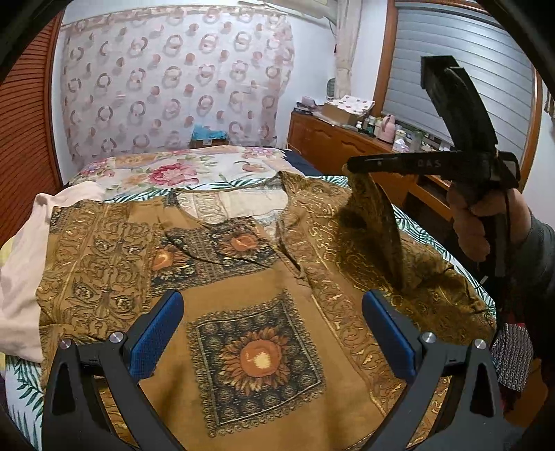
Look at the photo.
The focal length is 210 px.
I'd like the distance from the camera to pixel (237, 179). 104.8 centimeters
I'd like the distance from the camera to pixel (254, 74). 162.8 centimeters
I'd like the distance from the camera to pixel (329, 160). 176.7 centimeters
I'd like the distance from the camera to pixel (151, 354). 6.6 centimeters
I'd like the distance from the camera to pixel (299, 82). 185.3 centimeters
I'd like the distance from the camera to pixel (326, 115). 169.5 centimeters
